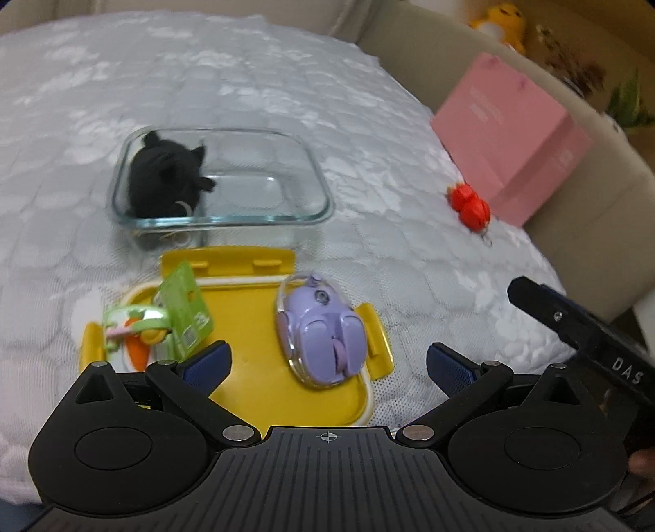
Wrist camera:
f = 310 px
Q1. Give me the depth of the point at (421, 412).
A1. The point at (421, 412) has a depth from the camera of 23.8 cm.

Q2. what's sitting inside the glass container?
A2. a black plush toy

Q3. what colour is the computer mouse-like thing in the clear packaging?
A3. light purple

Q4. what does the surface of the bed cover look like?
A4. quilted, with a pale floral pattern

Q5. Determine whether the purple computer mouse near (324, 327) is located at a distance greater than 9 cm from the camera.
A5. Yes.

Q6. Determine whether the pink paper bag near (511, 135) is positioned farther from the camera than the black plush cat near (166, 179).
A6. Yes.

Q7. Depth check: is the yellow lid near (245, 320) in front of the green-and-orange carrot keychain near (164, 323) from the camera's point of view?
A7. No.

